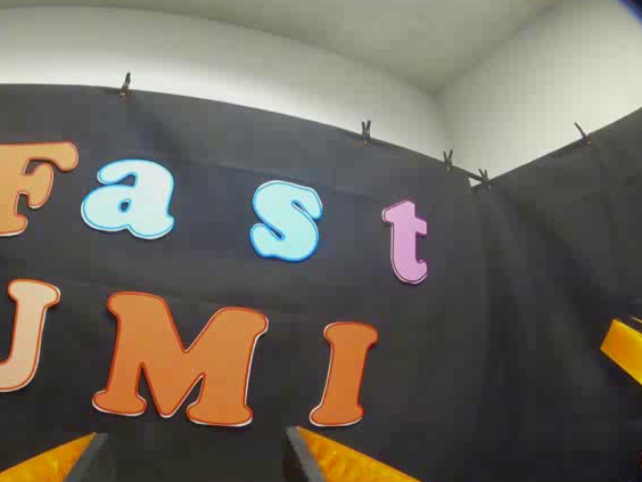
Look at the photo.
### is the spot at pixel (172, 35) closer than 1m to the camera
No.

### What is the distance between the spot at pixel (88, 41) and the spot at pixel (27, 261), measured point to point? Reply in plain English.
The distance is about 1.9m.

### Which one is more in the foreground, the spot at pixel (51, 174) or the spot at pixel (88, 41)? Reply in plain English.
the spot at pixel (51, 174)

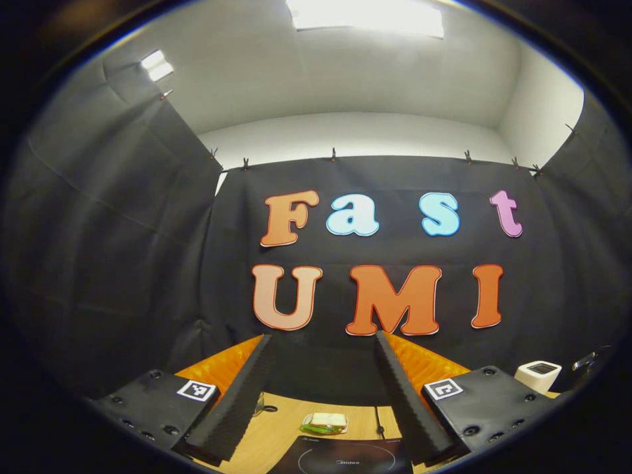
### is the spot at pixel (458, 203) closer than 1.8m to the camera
Yes.

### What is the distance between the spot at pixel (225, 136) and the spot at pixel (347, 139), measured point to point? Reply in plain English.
The distance is about 1.6m.

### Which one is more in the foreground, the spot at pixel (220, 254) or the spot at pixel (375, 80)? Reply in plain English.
the spot at pixel (220, 254)

